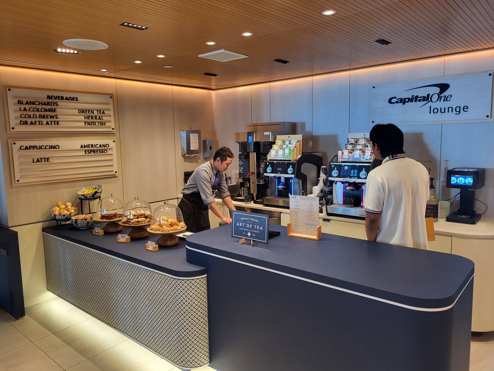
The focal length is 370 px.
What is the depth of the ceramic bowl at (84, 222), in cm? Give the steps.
Edge pixels: (72, 222), (94, 220)
True size ≈ 22.2 cm
Apparent size = √((94 - 72)² + (222 - 220)²) = 22 px
Depth = focal length · true size / apparent size = 370 · 22.2 / 22 = 373.4 cm
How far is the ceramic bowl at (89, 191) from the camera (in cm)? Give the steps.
Edge pixels: (77, 194), (102, 190)
True size ≈ 24.6 cm
Apparent size = √((102 - 77)² + (194 - 190)²) = 25 px
Depth = focal length · true size / apparent size = 370 · 24.6 / 25 = 364.1 cm
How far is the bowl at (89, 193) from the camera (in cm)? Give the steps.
Edge pixels: (77, 193), (102, 189)
True size ≈ 24.9 cm
Apparent size = √((102 - 77)² + (193 - 189)²) = 25 px
Depth = focal length · true size / apparent size = 370 · 24.9 / 25 = 368.5 cm
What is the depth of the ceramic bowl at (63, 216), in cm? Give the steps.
Edge pixels: (50, 212), (76, 214)
True size ≈ 25.4 cm
Apparent size = √((76 - 50)² + (214 - 212)²) = 26 px
Depth = focal length · true size / apparent size = 370 · 25.4 / 26 = 361.5 cm
